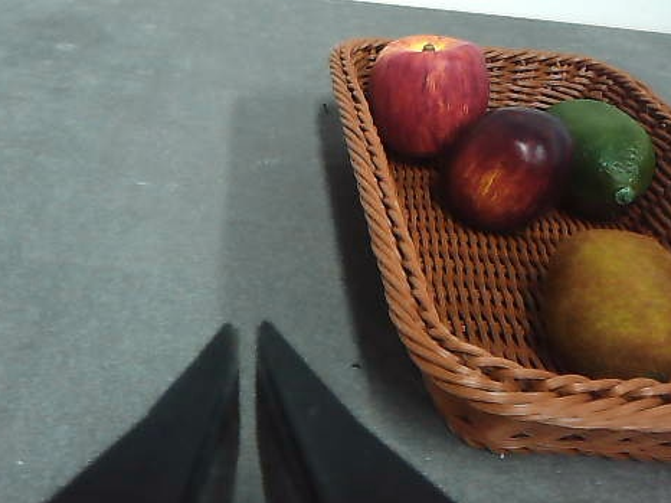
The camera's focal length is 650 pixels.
Align with the yellowish fruit located at (621,301): left or right?
(A) left (B) right
=> (B)
Checking alignment with the dark red-purple fruit located at (503,166): does the arm go left or right?
(A) right (B) left
=> (A)
Where does the red apple located at (428,94) sit, left or right, with respect to the gripper?
(A) left (B) right
=> (B)
Ignoring left-right and up-down, how far ahead of the fingers along the approach axis is the red apple located at (428,94)?
(A) 25 centimeters (B) 16 centimeters
=> (A)
How far are the gripper fingertips from the green fruit located at (605,154)?
(A) 49 centimeters (B) 84 centimeters (C) 29 centimeters (D) 143 centimeters
=> (C)
